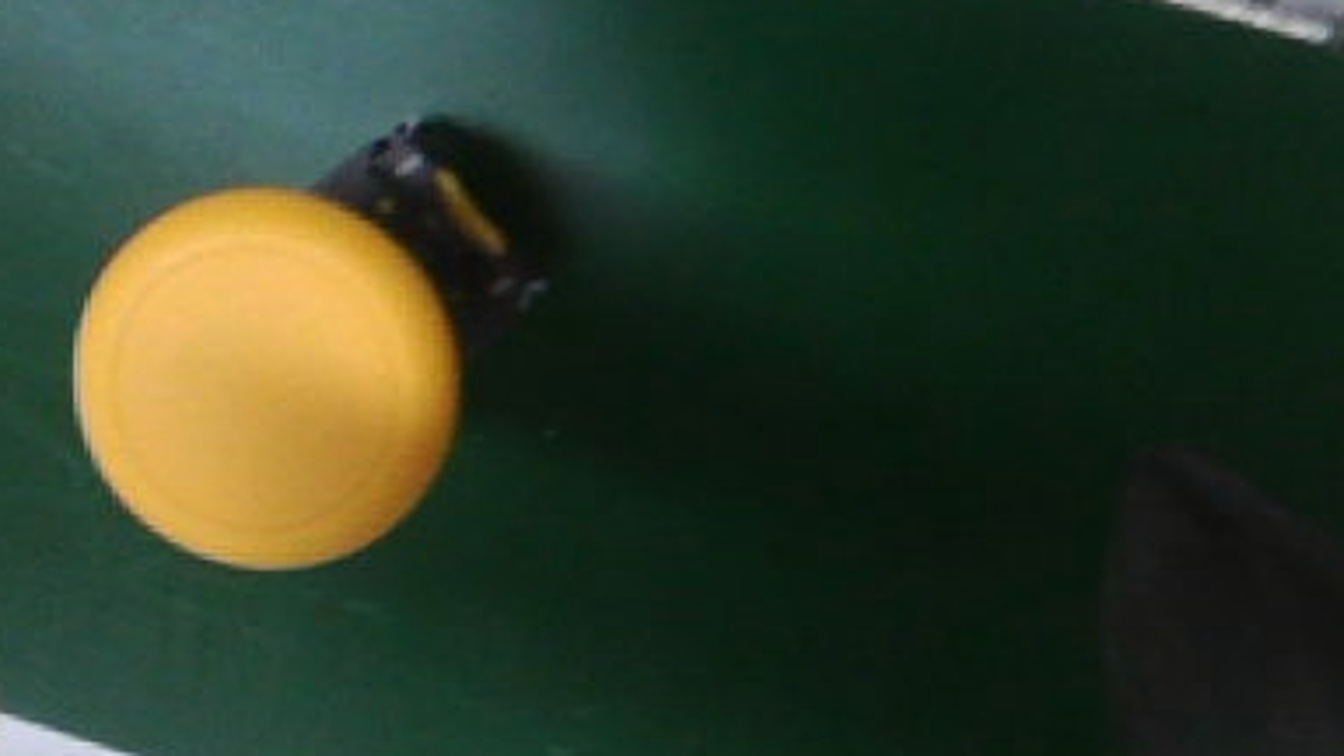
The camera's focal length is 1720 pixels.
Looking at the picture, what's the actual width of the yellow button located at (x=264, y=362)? I'd estimate 3.7 centimeters.
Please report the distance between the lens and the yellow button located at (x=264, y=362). I'd estimate 16.5 centimeters.
